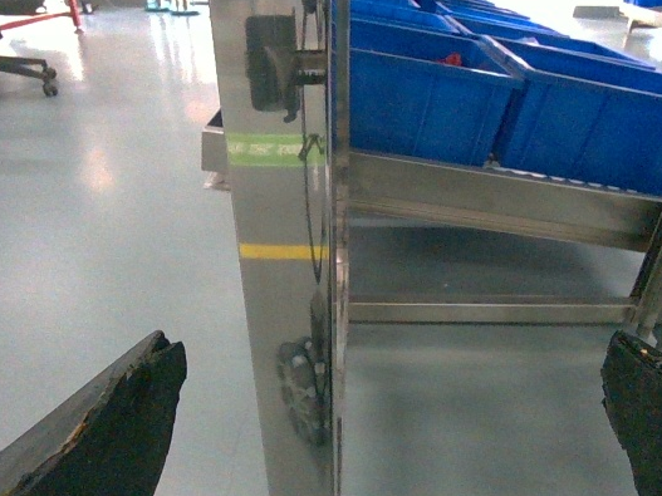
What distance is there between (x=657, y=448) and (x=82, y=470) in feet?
0.299

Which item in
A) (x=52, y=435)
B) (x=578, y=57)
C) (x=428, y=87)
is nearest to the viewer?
(x=52, y=435)

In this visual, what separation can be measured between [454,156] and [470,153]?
1.10 inches

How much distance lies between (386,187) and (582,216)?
13.89 inches

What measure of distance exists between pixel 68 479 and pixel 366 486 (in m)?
0.693

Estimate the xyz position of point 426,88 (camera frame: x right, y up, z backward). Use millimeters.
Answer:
(152, 257, -798)

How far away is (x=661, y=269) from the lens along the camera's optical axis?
32.73 inches

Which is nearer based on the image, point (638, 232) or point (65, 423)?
point (65, 423)

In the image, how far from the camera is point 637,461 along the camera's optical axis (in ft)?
0.295

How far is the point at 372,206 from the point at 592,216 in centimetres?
38.8

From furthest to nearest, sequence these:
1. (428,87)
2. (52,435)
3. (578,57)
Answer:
(578,57) → (428,87) → (52,435)

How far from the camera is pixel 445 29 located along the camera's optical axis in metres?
1.312

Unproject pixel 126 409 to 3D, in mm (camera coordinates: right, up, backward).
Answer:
(-32, -26, -81)

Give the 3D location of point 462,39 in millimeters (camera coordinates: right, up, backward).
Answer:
(280, 447, -1056)

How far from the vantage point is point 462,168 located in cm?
82.8

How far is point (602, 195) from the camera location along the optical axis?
845 millimetres

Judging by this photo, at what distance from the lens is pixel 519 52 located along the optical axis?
108.1 cm

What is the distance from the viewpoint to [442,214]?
2.865 feet

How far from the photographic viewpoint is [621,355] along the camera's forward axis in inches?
3.64

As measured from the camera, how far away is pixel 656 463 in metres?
0.085

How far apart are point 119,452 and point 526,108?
862 millimetres

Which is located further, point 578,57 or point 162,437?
point 578,57

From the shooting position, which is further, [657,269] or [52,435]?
[657,269]
